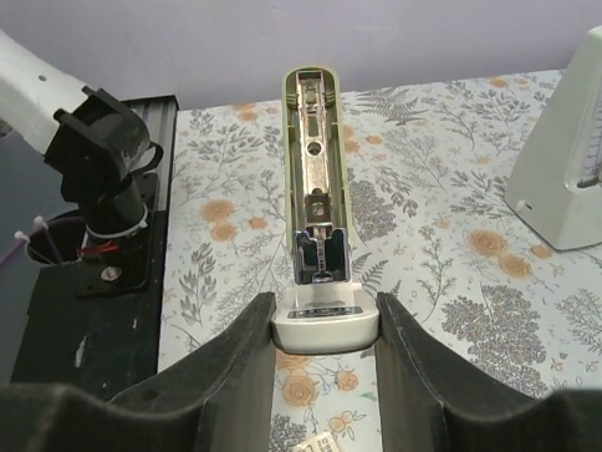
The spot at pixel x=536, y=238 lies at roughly 0.503 meters from the camera.
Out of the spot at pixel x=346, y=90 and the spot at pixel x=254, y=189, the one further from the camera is the spot at pixel x=346, y=90.
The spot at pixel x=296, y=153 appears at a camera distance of 0.158 meters.
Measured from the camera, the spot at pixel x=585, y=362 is 0.388 meters away.
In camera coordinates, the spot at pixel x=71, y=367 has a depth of 0.426 meters.
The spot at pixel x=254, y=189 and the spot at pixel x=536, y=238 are 0.326 meters apart.
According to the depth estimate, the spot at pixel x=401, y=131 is 0.681 meters from the camera.
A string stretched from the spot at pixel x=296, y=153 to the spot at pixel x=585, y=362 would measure 0.359 meters.
